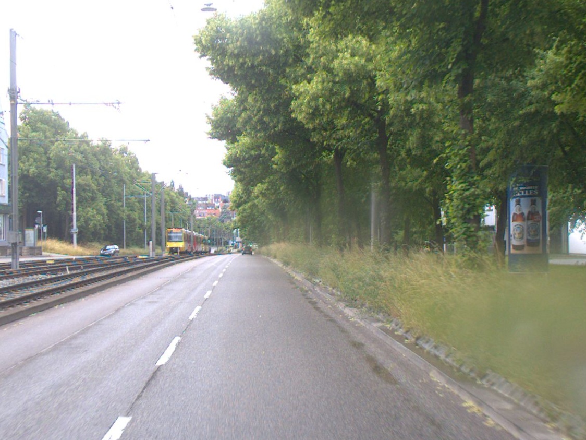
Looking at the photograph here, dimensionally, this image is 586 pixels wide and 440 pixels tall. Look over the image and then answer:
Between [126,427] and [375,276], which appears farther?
[375,276]

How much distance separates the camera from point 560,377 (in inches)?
276

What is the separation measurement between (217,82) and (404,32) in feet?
31.3

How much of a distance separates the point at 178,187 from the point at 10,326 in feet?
206

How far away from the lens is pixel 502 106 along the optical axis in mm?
22666

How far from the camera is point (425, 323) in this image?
11997mm

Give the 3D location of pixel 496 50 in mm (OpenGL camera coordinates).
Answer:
(3524, 2795, -14798)

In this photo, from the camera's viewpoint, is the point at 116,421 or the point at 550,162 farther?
the point at 550,162

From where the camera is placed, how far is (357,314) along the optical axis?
15.1 m

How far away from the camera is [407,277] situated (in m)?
13.9

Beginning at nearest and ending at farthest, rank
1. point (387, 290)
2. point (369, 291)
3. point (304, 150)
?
point (387, 290) < point (369, 291) < point (304, 150)

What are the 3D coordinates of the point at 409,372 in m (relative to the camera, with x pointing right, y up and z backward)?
(1.34, -1.67, -9.73)

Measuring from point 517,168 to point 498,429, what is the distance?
2247 cm

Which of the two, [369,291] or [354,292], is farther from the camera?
[354,292]

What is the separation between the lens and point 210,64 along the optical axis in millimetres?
23059

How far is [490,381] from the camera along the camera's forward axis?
8320 mm

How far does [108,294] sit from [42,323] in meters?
7.93

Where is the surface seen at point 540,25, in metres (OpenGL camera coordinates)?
(3.91, 2.92, -13.46)

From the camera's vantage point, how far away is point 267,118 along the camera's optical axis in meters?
32.5

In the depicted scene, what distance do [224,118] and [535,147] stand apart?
1215cm

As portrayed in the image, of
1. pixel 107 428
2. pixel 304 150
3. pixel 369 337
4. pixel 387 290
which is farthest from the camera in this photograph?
pixel 304 150

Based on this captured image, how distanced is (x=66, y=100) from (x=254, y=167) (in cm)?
1026

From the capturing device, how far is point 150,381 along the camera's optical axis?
8799mm
